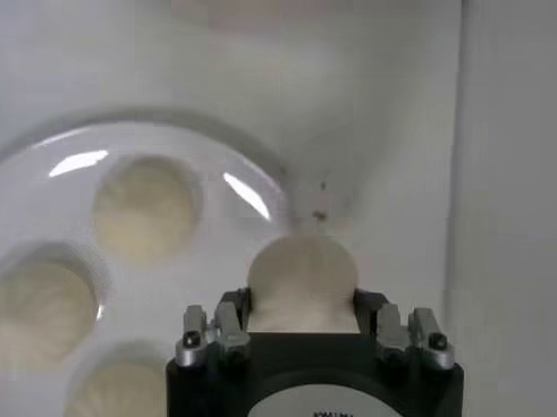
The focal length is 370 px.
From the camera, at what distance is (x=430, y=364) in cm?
14.7

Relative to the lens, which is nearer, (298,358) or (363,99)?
(298,358)

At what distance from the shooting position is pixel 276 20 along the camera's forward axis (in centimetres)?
37.1

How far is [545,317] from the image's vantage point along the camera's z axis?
12.07 inches

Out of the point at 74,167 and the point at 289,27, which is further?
the point at 289,27

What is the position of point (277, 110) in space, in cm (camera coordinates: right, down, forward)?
(-0.1, -9.6, 36.6)

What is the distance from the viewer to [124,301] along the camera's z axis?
0.318 metres

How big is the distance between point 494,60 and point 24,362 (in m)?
0.507

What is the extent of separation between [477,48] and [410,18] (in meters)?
0.085

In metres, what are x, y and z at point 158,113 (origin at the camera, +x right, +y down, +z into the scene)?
(-0.109, -0.086, 0.338)

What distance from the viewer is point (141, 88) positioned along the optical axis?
336 millimetres

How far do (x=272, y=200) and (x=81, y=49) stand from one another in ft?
0.701

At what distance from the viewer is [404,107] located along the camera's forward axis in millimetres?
401

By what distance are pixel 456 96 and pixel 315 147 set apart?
0.184 metres

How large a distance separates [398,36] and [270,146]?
0.638 feet

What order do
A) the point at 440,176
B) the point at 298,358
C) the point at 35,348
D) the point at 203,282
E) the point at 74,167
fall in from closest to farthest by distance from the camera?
the point at 298,358 < the point at 35,348 < the point at 74,167 < the point at 203,282 < the point at 440,176

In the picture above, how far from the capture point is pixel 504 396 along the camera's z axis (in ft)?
1.101

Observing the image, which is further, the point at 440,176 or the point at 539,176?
the point at 440,176

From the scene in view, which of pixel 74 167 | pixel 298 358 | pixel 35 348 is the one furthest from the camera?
pixel 74 167

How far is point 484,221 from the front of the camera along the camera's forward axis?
1.244 feet

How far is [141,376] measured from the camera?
0.314 meters

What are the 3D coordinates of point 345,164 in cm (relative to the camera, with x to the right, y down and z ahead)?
(6.9, -4.5, 38.0)

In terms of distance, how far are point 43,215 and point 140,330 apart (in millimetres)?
123
